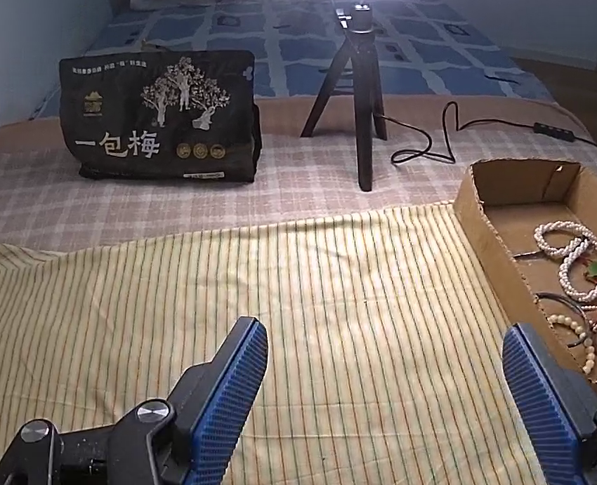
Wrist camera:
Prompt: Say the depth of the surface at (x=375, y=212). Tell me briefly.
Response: Roughly 44.8cm.

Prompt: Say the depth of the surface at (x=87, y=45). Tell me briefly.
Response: Roughly 88.9cm.

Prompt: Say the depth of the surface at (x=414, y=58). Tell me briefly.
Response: Roughly 81.7cm.

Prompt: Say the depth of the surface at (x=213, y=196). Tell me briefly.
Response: Roughly 47.5cm.

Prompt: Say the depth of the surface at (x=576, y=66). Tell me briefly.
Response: Roughly 177.2cm.

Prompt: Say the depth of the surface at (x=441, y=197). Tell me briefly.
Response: Roughly 48.1cm.

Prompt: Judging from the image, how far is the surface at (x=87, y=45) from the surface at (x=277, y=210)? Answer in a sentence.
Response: It's about 79.1cm.

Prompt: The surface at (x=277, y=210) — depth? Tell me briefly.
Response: Somewhere near 46.0cm.

